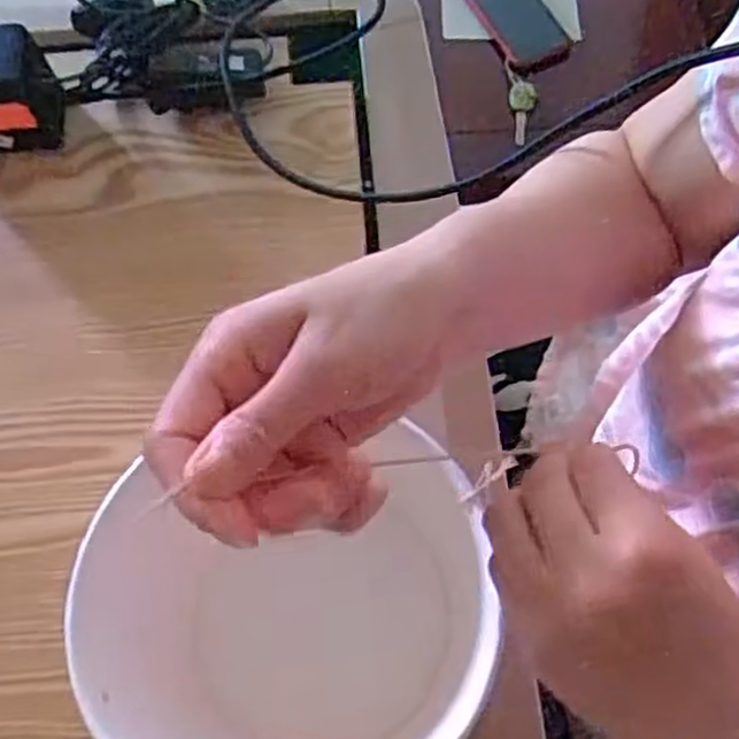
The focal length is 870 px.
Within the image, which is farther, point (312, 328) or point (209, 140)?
point (209, 140)

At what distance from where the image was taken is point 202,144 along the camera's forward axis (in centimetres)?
57.1

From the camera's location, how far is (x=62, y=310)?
53.1 centimetres

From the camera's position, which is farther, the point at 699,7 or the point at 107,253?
the point at 699,7

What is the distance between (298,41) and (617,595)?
475 millimetres

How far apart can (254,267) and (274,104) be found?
4.59 inches

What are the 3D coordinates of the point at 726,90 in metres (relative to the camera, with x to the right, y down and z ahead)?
(0.142, -0.111, 0.331)

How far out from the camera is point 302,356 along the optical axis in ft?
0.895

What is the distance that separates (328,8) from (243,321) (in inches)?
16.15

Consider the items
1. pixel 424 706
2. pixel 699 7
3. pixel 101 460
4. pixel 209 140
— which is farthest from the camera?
pixel 699 7

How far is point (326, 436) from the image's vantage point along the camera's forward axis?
0.271 meters

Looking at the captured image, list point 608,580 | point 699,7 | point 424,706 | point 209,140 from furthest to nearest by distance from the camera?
point 699,7, point 209,140, point 424,706, point 608,580

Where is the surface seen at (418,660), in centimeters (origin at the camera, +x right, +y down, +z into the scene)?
(2.6, 14.8, 45.6)

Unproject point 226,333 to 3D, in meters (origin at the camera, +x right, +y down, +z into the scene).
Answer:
(-0.045, -0.012, 0.279)

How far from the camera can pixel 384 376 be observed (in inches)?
11.05

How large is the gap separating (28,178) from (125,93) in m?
0.083

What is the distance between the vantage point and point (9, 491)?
0.500m

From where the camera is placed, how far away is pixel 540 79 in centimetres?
97.7

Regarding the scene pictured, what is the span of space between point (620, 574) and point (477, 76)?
32.36 inches

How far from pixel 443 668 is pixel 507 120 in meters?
0.680

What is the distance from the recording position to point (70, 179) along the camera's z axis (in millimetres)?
565

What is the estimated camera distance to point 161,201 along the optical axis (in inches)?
21.68

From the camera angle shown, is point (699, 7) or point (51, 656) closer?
point (51, 656)
